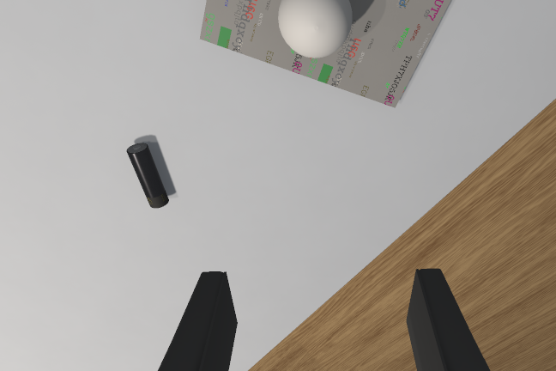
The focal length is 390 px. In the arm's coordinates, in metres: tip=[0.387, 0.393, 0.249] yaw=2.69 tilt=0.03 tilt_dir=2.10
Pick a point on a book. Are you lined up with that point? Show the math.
Book: pixel (357, 64)
Where the gripper would land: (309, 45)
Error right in the picture ≈ 0.044 m
Error up in the picture ≈ -0.033 m
Picture right, in the arm's axes = (cos(yaw), sin(yaw)) = (cos(2.69), sin(2.69)) = (-0.900, 0.436)
Picture up, in the arm's axes = (-sin(yaw), cos(yaw)) = (-0.436, -0.900)
Move = error right × picture right + error up × picture up = 0.044 × (-0.900, 0.436) + (-0.033) × (-0.436, -0.900) = (-0.025, 0.049) m
Goal = tip + move = (0.387, 0.393) + (-0.025, 0.049) = (0.362, 0.442) m
Length of the move = √((-0.025)² + 0.049²) = 0.055 m
Lined up (within 0.02 m)? 0.055 ≥ 0.02, so no
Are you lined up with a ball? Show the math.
Ball: pixel (315, 25)
Where the gripper would land: (309, 45)
Error right in the picture ≈ 0.005 m
Error up in the picture ≈ 0.015 m
Picture right, in the arm's axes = (cos(yaw), sin(yaw)) = (cos(2.69), sin(2.69)) = (-0.900, 0.436)
Picture up, in the arm's axes = (-sin(yaw), cos(yaw)) = (-0.436, -0.900)
Move = error right × picture right + error up × picture up = 0.005 × (-0.900, 0.436) + 0.015 × (-0.436, -0.900) = (-0.011, -0.011) m
Goal = tip + move = (0.387, 0.393) + (-0.011, -0.011) = (0.376, 0.382) m
Length of the move = √((-0.011)² + (-0.011)²) = 0.016 m
Lined up (within 0.02 m)? 0.016 < 0.02, so yes
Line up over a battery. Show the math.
Battery: pixel (148, 174)
Where the gripper would land: (309, 45)
Error right in the picture ≈ -0.169 m
Error up in the picture ≈ -0.137 m
Picture right, in the arm's axes = (cos(yaw), sin(yaw)) = (cos(2.69), sin(2.69)) = (-0.900, 0.436)
Picture up, in the arm's axes = (-sin(yaw), cos(yaw)) = (-0.436, -0.900)
Move = error right × picture right + error up × picture up = -0.169 × (-0.900, 0.436) + (-0.137) × (-0.436, -0.900) = (0.212, 0.050) m
Goal = tip + move = (0.387, 0.393) + (0.212, 0.050) = (0.599, 0.443) m
Length of the move = √(0.212² + 0.050²) = 0.218 m
Lined up to begin with (within 0.02 m)? 0.218 ≥ 0.02, so no
